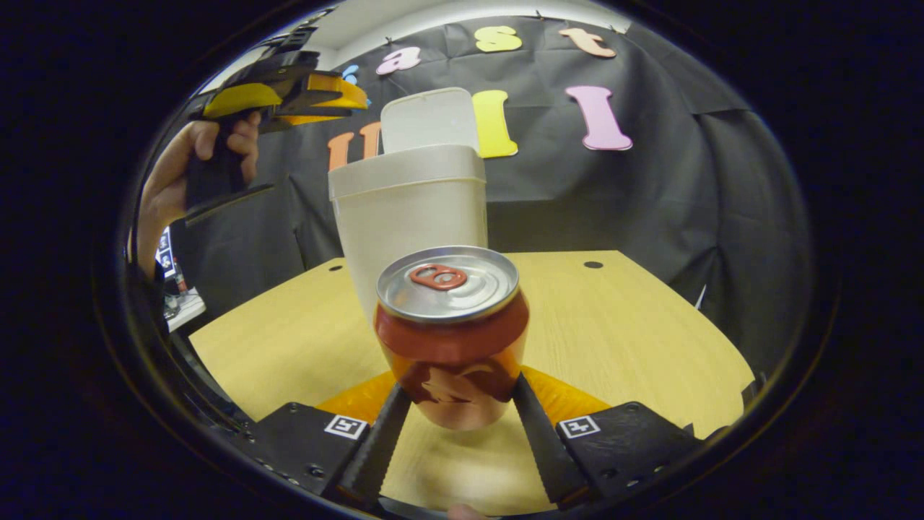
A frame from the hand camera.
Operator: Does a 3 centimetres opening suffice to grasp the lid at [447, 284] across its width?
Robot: no
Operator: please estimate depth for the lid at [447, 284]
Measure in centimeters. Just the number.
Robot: 9
